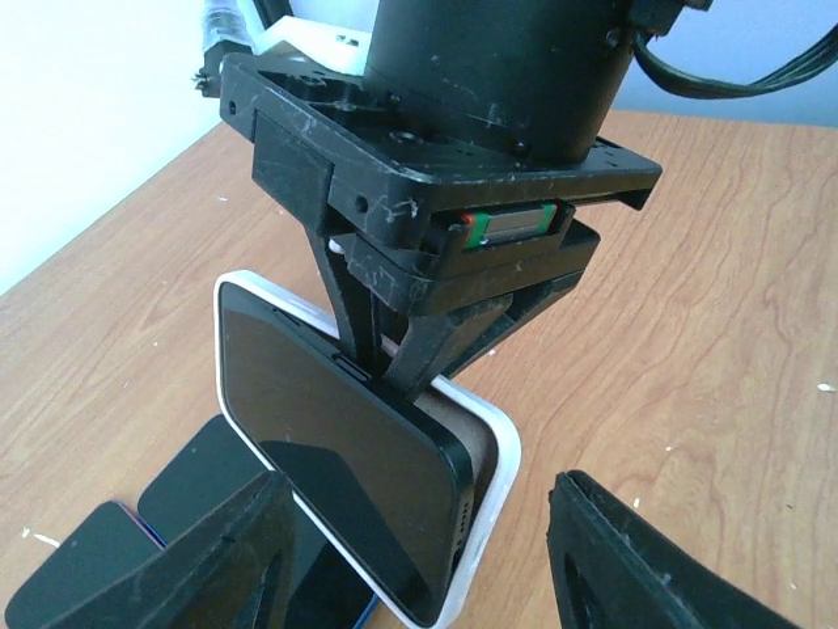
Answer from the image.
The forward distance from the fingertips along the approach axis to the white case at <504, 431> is 40mm.
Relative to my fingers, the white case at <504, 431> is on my right.
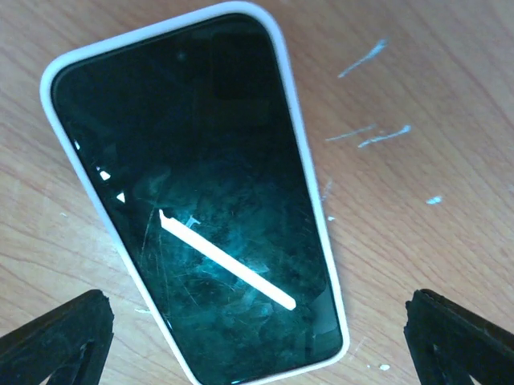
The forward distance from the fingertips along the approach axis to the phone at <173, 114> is 28mm.
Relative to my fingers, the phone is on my left.
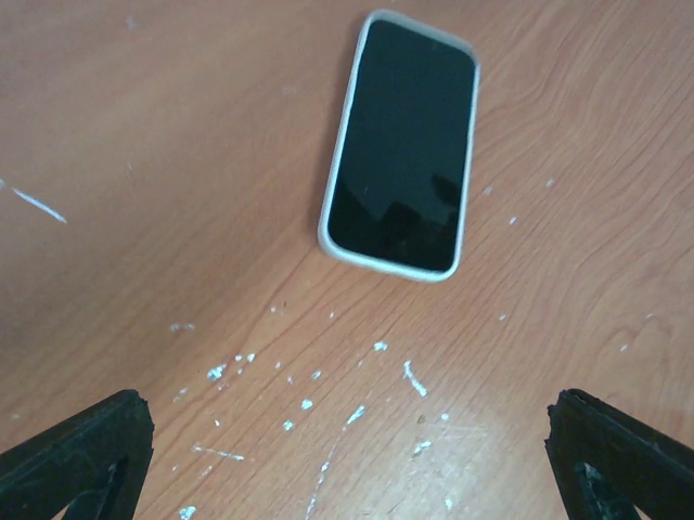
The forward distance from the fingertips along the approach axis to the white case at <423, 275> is 121mm.
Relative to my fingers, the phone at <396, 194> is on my right.
